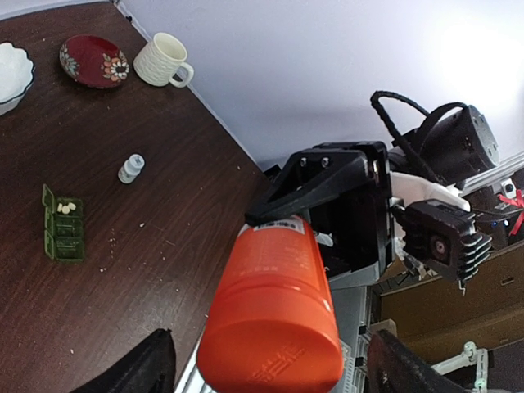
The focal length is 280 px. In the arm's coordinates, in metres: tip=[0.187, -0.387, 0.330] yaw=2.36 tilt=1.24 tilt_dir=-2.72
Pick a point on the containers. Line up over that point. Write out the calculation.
Containers: at (63, 234)
Going straight down, the gripper lands at: (272, 348)
Gap right in the image ≈ -0.086 m
Gap up in the image ≈ 0.136 m
Image right, in the arm's axes = (cos(yaw), sin(yaw)) = (cos(2.36), sin(2.36)) = (-0.710, 0.704)
Image up, in the arm's axes = (-sin(yaw), cos(yaw)) = (-0.704, -0.710)
Move = gap right × image right + gap up × image up = -0.086 × (-0.710, 0.704) + 0.136 × (-0.704, -0.710) = (-0.035, -0.157) m
New position = tip + move = (0.187, -0.387) + (-0.035, -0.157) = (0.152, -0.544) m
Length of the move = √((-0.035)² + (-0.157)²) = 0.161 m
Lined up before the move (within 0.02 m)? 0.161 ≥ 0.02, so no
